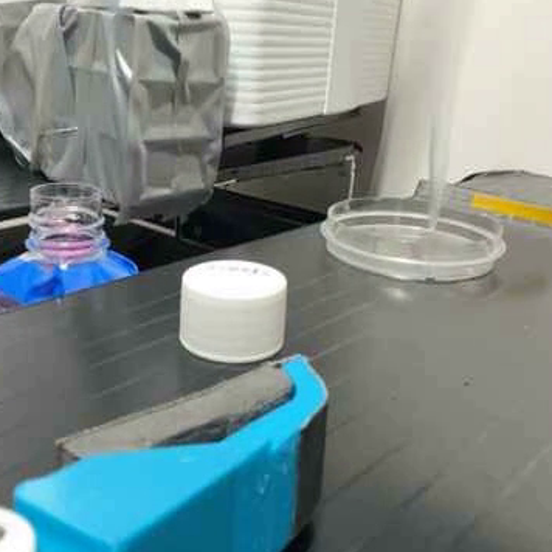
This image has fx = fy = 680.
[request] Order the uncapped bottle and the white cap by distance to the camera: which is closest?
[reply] The white cap.
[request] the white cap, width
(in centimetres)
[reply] 3.9 cm.
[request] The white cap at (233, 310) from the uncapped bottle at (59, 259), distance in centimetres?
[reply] 11.6 cm.
